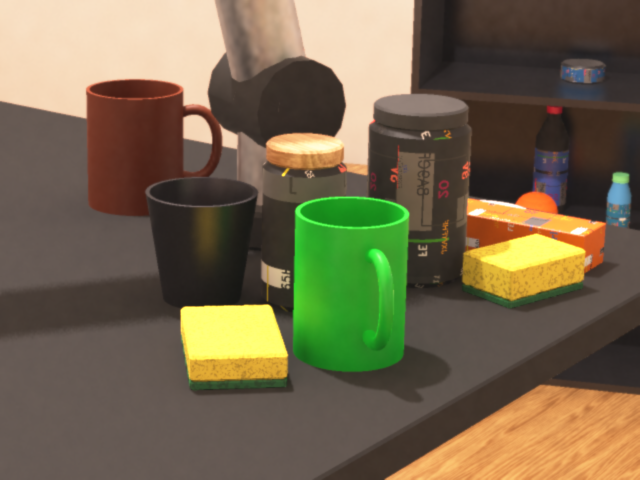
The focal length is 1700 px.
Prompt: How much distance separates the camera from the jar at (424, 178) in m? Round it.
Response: It's about 1.4 metres away.

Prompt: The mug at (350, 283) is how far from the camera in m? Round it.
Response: Its depth is about 1.2 metres.

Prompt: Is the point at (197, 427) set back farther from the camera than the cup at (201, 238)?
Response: No

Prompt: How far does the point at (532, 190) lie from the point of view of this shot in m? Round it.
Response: Roughly 3.5 metres.

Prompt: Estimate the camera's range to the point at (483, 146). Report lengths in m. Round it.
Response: 3.5 metres, roughly.

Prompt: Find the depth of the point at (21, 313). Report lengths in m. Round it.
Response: The depth is 1.3 metres.

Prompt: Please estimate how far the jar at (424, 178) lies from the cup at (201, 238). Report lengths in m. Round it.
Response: 0.2 metres

